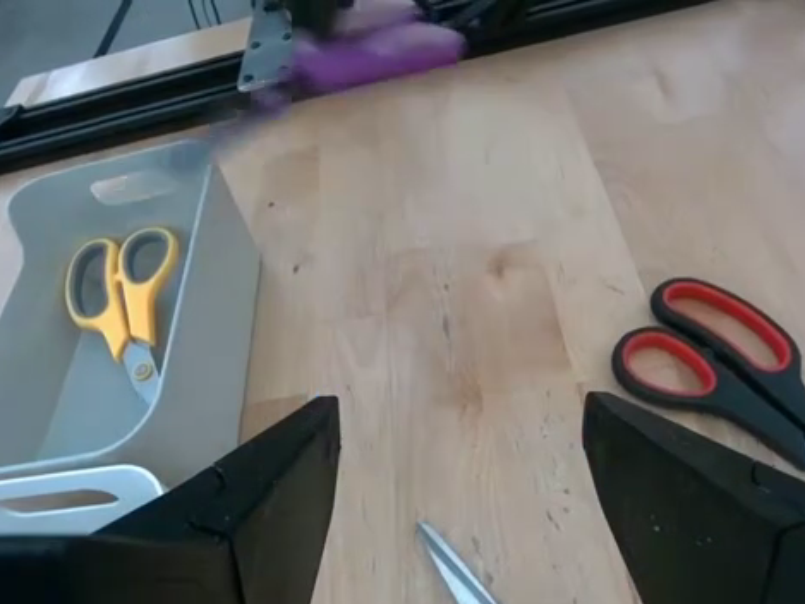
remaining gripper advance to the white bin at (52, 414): 191 mm
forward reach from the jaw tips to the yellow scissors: 231 mm
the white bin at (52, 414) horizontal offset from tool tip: left: 222 mm
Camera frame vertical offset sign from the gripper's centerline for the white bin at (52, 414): down
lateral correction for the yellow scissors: left
